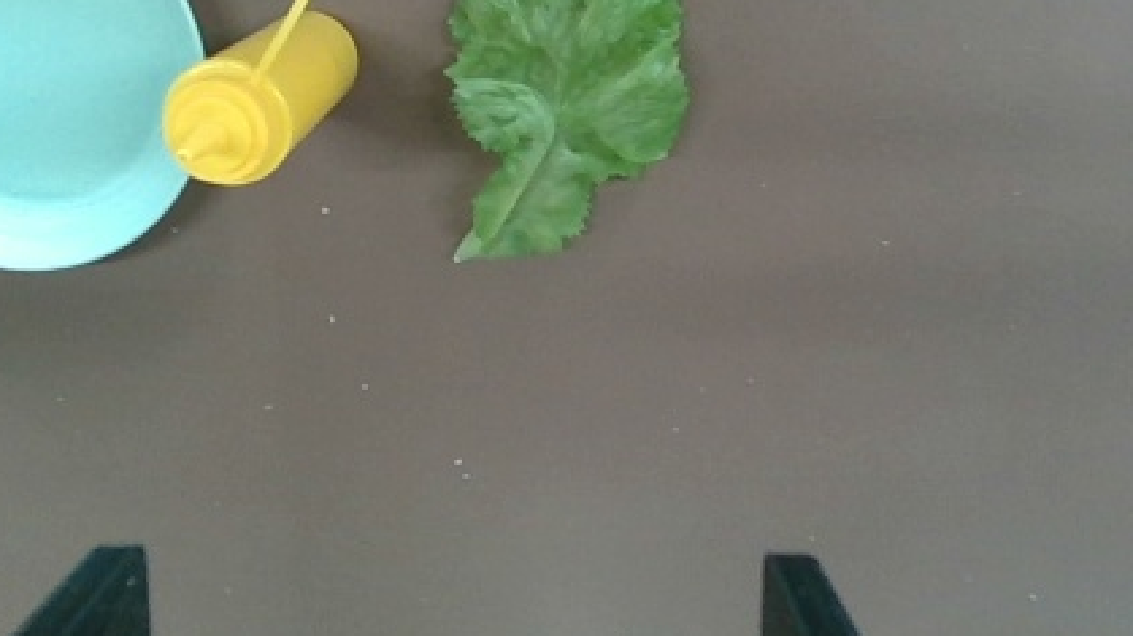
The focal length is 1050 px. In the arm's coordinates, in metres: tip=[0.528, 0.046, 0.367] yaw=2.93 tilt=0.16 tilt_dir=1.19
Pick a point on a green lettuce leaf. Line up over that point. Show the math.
Green lettuce leaf: pixel (571, 90)
Going straight down, the gripper lands at: (522, 125)
Offset right in the image ≈ 0.023 m
Offset up in the image ≈ 0.015 m
Image right, in the arm's axes = (cos(yaw), sin(yaw)) = (cos(2.93), sin(2.93)) = (-0.978, 0.210)
Image up, in the arm's axes = (-sin(yaw), cos(yaw)) = (-0.210, -0.978)
Move = offset right × image right + offset up × image up = 0.023 × (-0.978, 0.210) + 0.015 × (-0.210, -0.978) = (-0.026, -0.010) m
Target = tip + move = (0.528, 0.046) + (-0.026, -0.010) = (0.502, 0.036) m
Distance to move = √((-0.026)² + (-0.010)²) = 0.028 m
Already lined up (within 0.02 m)? 0.028 ≥ 0.02, so no
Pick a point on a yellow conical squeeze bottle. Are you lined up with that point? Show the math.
Yellow conical squeeze bottle: pixel (242, 109)
Going straight down, the gripper lands at: (522, 125)
Offset right in the image ≈ -0.094 m
Offset up in the image ≈ 0.034 m
Image right, in the arm's axes = (cos(yaw), sin(yaw)) = (cos(2.93), sin(2.93)) = (-0.978, 0.210)
Image up, in the arm's axes = (-sin(yaw), cos(yaw)) = (-0.210, -0.978)
Move = offset right × image right + offset up × image up = -0.094 × (-0.978, 0.210) + 0.034 × (-0.210, -0.978) = (0.085, -0.053) m
Target = tip + move = (0.528, 0.046) + (0.085, -0.053) = (0.613, -0.007) m
Distance to move = √(0.085² + (-0.053)²) = 0.100 m
Lined up (within 0.02 m)? 0.100 ≥ 0.02, so no
